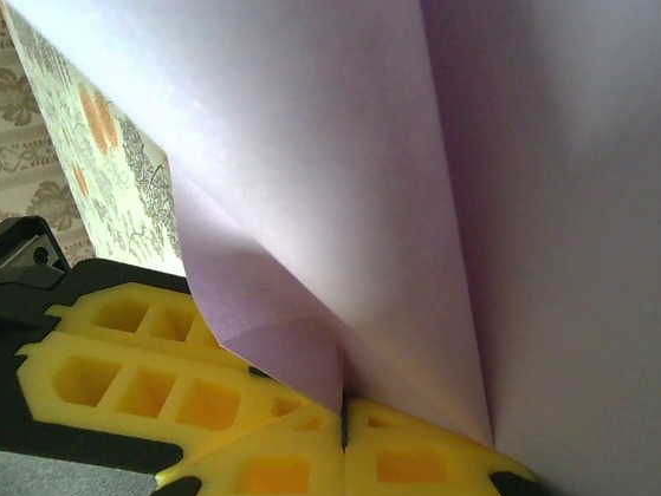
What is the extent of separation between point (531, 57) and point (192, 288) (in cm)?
5.7

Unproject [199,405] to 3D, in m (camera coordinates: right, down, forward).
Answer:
(-0.026, 0.031, 0.091)

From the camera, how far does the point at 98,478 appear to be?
75 millimetres

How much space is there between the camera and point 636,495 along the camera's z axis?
0.050 m

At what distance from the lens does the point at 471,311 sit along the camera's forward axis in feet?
0.195

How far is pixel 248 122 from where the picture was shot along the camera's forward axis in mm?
51

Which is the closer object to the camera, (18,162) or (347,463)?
(347,463)

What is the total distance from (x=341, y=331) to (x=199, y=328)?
42 mm

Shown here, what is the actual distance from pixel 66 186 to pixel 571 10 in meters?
0.693

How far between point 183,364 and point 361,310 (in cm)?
4.7

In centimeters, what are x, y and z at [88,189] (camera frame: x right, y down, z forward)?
(-21.0, -5.1, 40.2)

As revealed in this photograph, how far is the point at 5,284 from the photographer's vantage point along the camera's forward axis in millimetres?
103

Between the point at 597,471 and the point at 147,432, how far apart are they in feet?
0.225

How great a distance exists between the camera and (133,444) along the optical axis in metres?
0.078

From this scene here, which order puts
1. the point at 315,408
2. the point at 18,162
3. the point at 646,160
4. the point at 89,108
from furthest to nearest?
the point at 18,162
the point at 89,108
the point at 315,408
the point at 646,160

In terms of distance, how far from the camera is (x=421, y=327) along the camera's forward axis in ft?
0.206

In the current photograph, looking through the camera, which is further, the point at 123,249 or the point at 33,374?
the point at 123,249

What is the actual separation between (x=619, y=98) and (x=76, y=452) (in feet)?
0.287

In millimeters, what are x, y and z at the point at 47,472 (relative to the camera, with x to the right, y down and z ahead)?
(-46, 36, 75)

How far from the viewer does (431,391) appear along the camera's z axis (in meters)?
0.069

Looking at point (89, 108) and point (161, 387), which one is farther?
point (89, 108)

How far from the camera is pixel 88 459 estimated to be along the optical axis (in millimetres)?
74

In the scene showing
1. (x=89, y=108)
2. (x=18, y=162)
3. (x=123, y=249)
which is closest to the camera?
(x=89, y=108)
